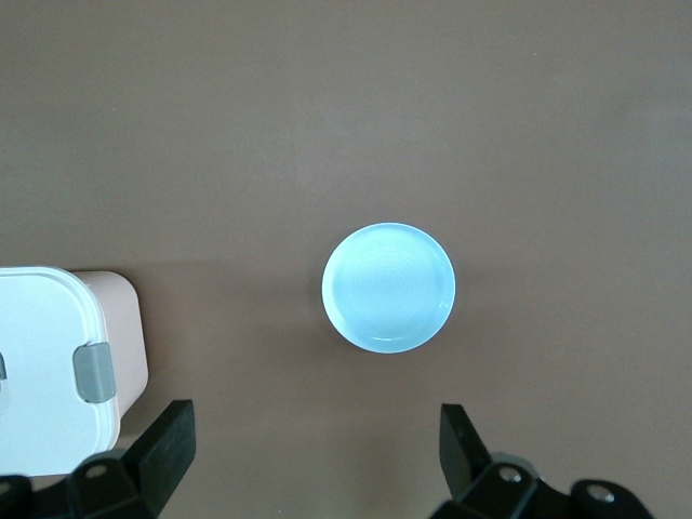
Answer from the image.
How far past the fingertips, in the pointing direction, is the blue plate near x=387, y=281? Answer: roughly 42.8cm
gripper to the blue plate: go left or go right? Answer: right
